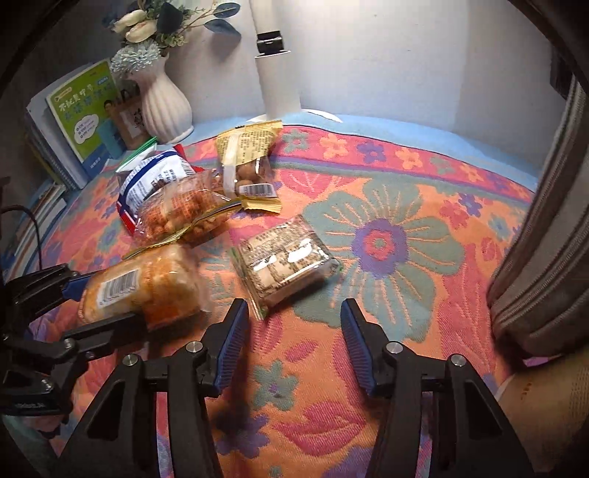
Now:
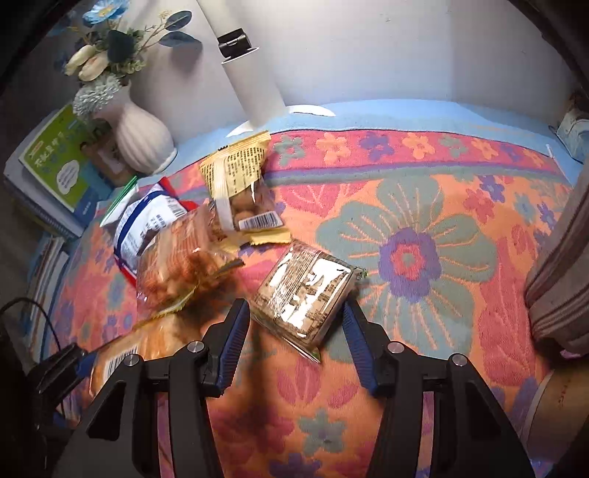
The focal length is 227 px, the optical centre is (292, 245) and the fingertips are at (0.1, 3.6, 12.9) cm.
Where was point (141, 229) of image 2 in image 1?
[153, 179]
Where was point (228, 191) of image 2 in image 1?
[237, 160]
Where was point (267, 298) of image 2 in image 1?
[248, 254]
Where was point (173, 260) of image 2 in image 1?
[176, 202]
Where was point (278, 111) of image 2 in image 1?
[294, 108]
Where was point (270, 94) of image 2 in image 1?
[291, 93]
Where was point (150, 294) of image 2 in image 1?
[149, 226]
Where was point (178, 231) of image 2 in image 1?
[185, 185]
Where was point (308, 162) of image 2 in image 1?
[309, 154]
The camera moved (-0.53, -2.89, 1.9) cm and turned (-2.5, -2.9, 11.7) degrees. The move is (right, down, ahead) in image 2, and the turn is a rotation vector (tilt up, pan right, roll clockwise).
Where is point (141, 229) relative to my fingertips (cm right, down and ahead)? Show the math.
Match in image 1: (153, 179)
Lens distortion: too large to triangulate
Depth by eye ≈ 16.3 cm
Right of the camera ≈ -12.9 cm
Down from the camera ≈ -1.3 cm
Offset = (right, down, depth) - fingertips = (-12.9, -1.3, 16.3) - (0.1, 3.6, 12.9) = (-13.0, -4.9, 3.4) cm
Between the fingers? no
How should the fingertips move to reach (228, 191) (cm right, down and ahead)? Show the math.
Match in image 1: (237, 160)
Lens distortion: too large to triangulate
Depth by eye ≈ 15.4 cm
Right of the camera ≈ -4.5 cm
Down from the camera ≈ -3.9 cm
Offset = (right, down, depth) - fingertips = (-4.5, -3.9, 15.4) - (0.1, 3.6, 12.9) = (-4.6, -7.5, 2.5) cm
Between the fingers? no
